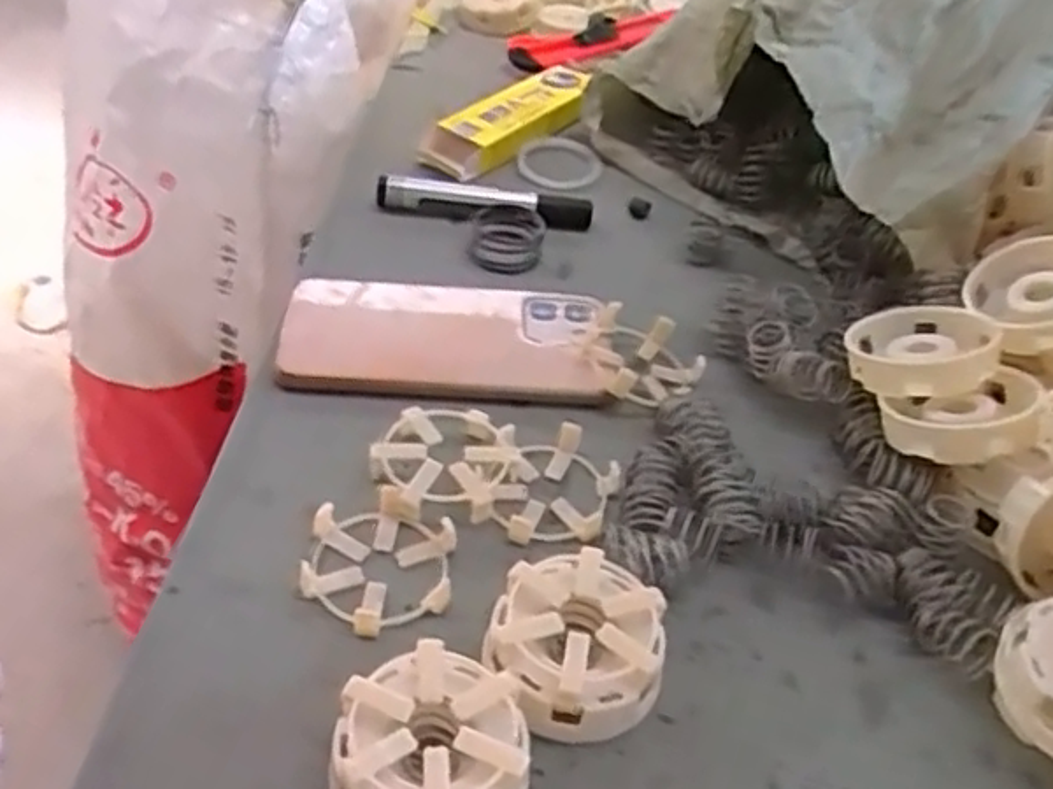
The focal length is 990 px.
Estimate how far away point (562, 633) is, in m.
0.357
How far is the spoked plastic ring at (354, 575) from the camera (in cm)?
40.3
